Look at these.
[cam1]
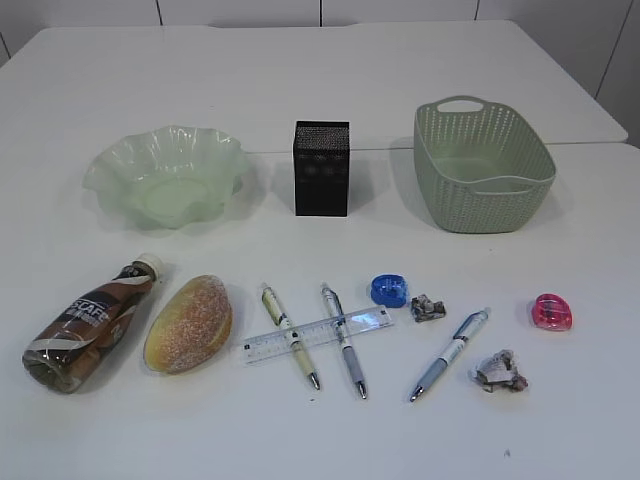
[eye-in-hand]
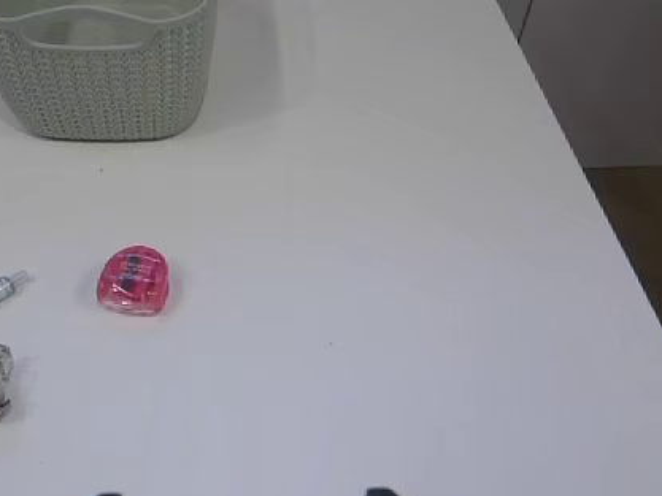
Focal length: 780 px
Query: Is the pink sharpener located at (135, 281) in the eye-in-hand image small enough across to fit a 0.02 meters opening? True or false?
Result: False
